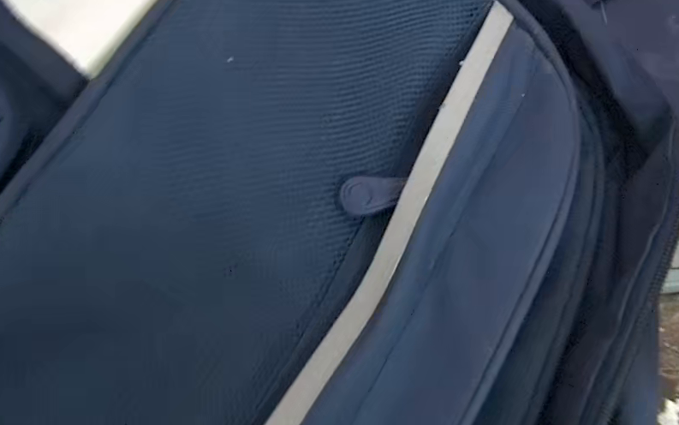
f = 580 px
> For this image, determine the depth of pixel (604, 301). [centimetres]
20.4 cm or so.
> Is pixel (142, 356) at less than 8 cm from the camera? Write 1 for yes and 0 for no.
0
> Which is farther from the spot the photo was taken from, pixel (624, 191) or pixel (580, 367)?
That would be pixel (624, 191).
